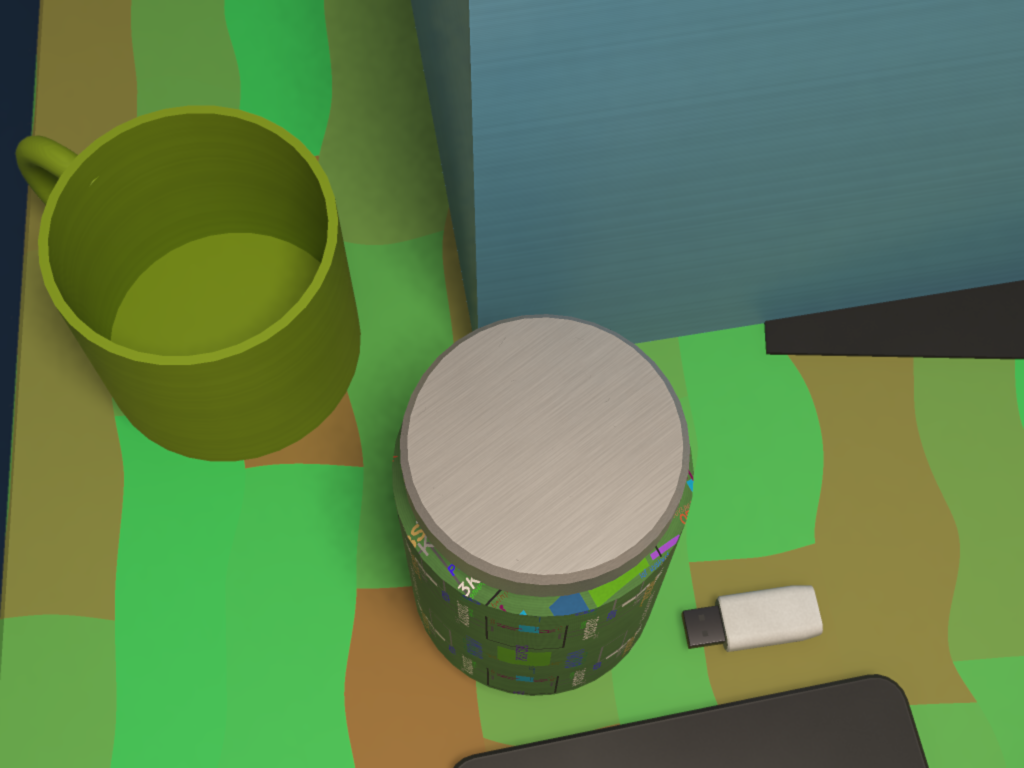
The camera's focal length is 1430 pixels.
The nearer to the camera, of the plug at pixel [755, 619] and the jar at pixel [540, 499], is the jar.
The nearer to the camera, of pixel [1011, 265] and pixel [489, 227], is pixel [489, 227].
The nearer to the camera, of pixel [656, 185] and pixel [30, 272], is pixel [656, 185].
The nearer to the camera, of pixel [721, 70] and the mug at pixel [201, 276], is pixel [721, 70].
